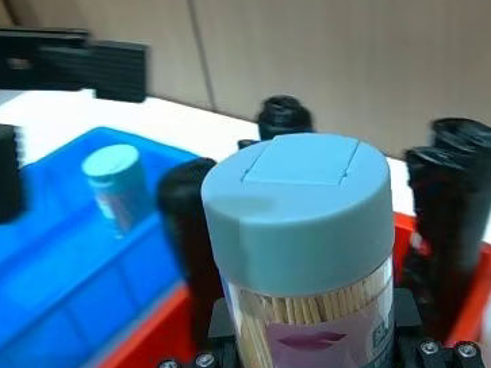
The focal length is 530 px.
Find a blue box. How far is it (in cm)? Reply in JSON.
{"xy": [4, 307], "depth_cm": 43.9}
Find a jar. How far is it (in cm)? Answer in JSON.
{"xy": [299, 217], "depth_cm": 10.5}
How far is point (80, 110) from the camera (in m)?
0.746
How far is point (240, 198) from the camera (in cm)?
11.4
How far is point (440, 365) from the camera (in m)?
0.129
